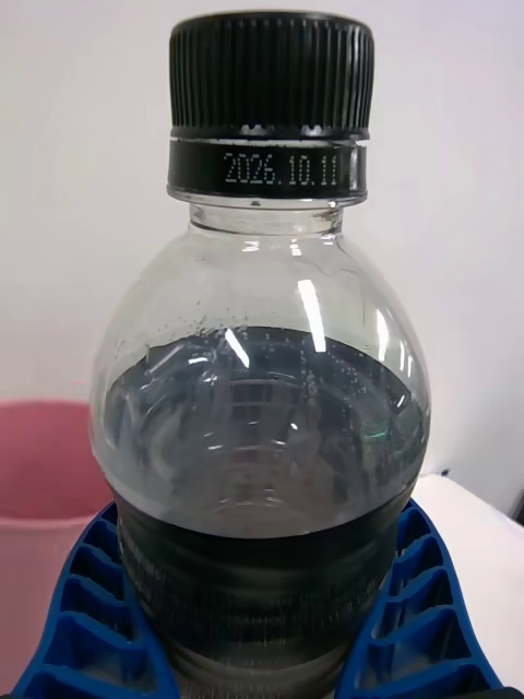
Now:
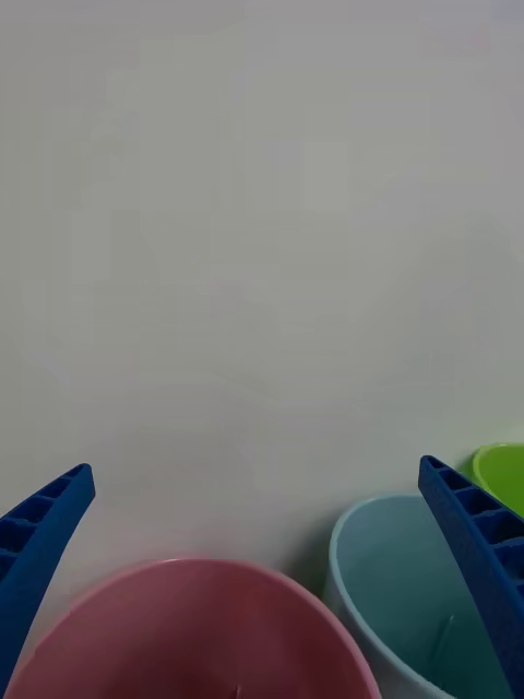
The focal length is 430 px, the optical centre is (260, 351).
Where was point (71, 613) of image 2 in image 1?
out of view
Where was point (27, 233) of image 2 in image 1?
out of view
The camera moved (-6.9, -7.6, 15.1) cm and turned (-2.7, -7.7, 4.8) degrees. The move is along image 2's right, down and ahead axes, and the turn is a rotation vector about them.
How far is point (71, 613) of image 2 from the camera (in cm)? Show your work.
In image 1: out of view, so can't triangulate
Estimated depth ~ 21.3 cm
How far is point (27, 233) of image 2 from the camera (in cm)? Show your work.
In image 1: out of view, so can't triangulate
Estimated depth ~ 18.2 cm
